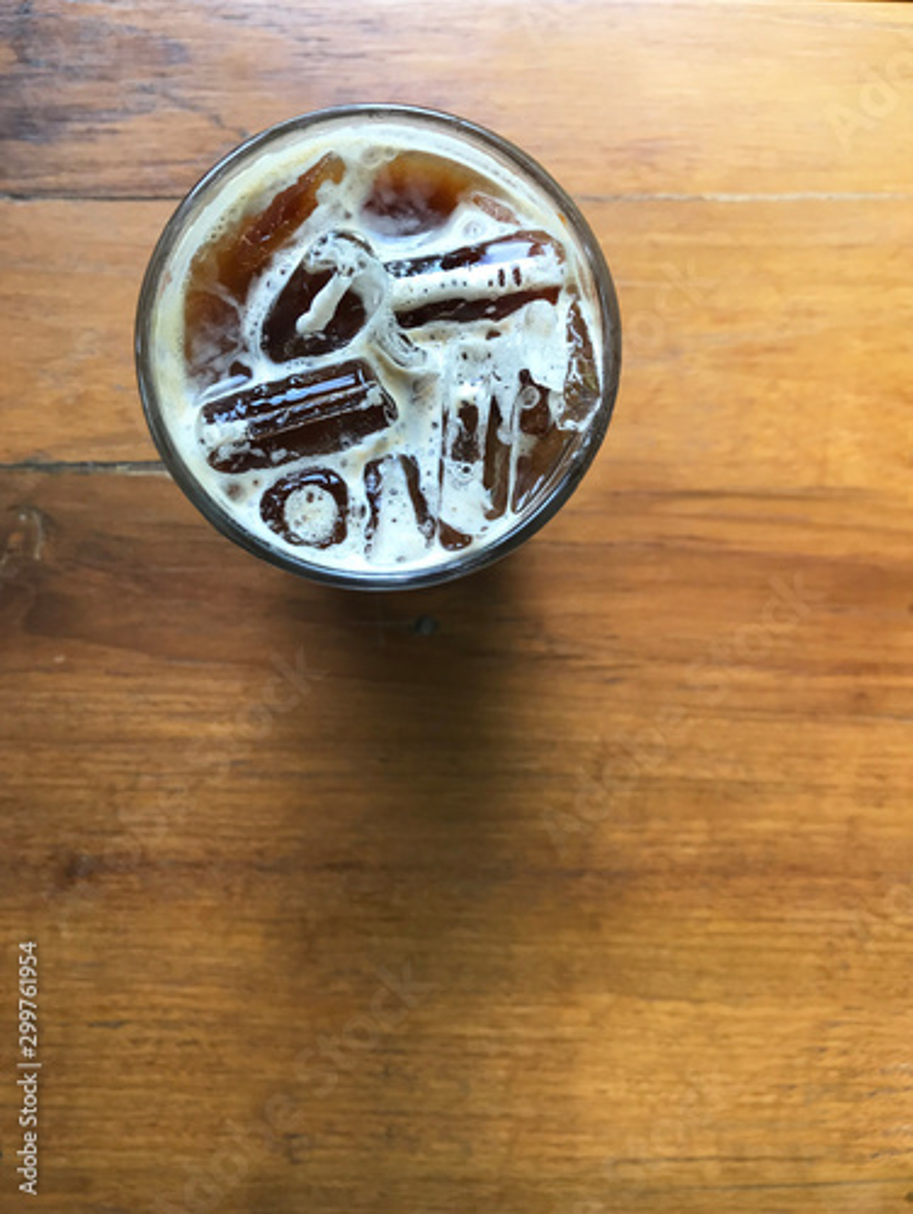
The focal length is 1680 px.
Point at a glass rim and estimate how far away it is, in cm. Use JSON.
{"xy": [460, 559], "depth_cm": 29.3}
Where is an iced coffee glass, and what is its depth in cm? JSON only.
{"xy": [380, 348], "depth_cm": 29.1}
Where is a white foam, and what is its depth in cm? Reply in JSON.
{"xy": [382, 343], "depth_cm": 29.0}
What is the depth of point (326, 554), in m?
0.295
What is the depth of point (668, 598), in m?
0.337
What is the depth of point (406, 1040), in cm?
33.6
